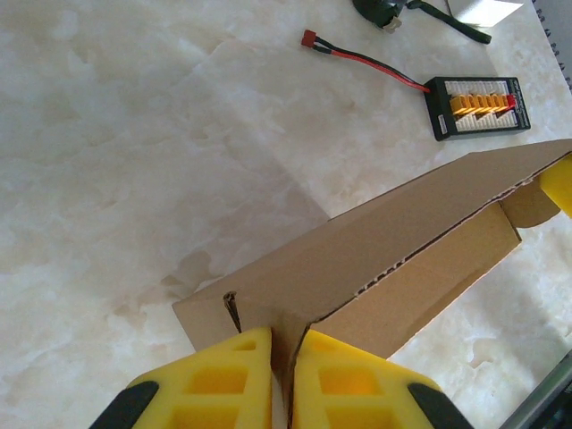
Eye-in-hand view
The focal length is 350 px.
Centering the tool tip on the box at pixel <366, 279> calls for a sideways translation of 0.02 m to the right.
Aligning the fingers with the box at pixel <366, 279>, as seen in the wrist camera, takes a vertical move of 0.02 m up.
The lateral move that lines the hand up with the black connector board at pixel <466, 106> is 0.20 m to the right.
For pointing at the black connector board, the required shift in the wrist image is up.
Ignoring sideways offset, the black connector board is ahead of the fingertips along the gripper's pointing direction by 0.32 m.
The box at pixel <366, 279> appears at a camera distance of 0.09 m.
